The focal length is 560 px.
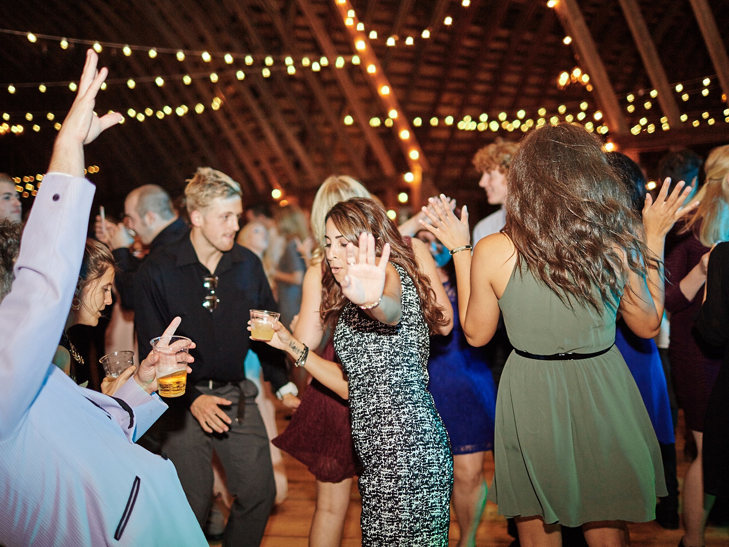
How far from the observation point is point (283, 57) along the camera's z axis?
7.41 m

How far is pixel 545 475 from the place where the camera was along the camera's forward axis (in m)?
1.61

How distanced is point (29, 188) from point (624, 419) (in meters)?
4.44

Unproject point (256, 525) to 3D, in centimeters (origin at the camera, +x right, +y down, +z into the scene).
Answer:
(-40, 93, 208)

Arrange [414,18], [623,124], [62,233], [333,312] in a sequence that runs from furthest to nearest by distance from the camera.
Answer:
[414,18] → [623,124] → [333,312] → [62,233]

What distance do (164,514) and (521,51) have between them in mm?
7619

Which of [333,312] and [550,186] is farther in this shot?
[333,312]

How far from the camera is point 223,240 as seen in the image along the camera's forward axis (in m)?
2.34

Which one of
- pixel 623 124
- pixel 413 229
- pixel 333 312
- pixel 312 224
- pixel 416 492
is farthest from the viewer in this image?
pixel 623 124

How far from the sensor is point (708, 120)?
502cm

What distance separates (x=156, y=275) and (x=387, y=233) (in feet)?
3.39

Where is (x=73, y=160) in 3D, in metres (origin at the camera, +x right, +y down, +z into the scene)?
(-0.51, -0.20, 0.98)

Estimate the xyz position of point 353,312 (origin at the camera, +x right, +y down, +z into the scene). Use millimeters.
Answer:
(-36, 126, 1792)

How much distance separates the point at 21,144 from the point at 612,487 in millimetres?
5421

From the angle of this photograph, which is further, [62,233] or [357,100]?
[357,100]

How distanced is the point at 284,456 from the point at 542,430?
2868 millimetres

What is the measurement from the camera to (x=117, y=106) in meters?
9.10

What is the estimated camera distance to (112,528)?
1.05 m

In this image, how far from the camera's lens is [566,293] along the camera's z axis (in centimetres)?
157

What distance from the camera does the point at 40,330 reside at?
2.96 feet

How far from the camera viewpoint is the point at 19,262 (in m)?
0.91

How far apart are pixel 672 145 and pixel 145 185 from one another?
4531mm

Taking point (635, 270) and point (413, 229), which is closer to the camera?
point (635, 270)
